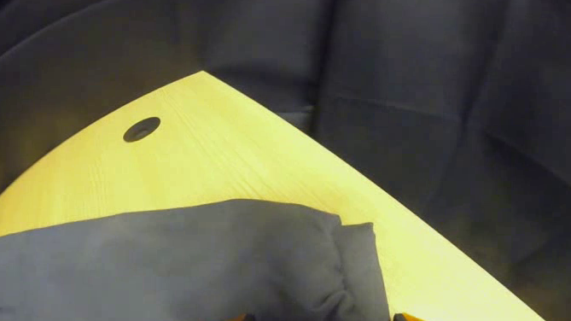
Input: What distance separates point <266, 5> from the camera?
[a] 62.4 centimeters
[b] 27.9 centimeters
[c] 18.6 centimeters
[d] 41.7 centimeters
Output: [d]
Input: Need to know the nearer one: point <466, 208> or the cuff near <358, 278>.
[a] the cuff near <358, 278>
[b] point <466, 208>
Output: [a]
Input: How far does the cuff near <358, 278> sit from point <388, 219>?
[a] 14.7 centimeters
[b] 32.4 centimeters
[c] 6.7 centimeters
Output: [c]
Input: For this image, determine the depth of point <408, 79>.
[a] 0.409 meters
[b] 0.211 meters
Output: [a]
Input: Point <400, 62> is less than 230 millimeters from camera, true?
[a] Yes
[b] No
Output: [b]
